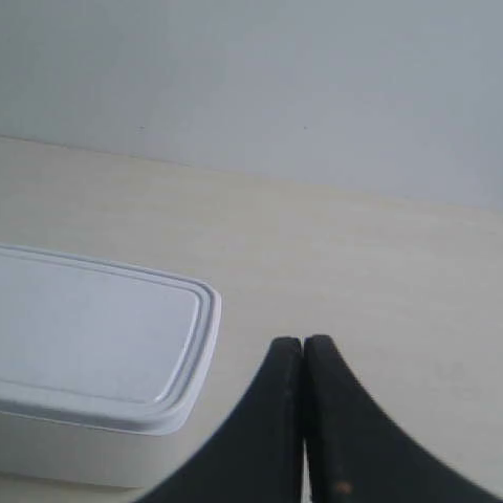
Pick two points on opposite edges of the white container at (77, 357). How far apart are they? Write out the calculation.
Physical span ~ 13.8 cm
Edge pixels: (57, 478), (94, 260)
Apparent span = sqrt((94 - 57)**2 + (478 - 260)**2) = 221 px
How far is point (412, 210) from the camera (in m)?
0.72
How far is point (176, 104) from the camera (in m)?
0.67
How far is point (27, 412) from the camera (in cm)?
25.6
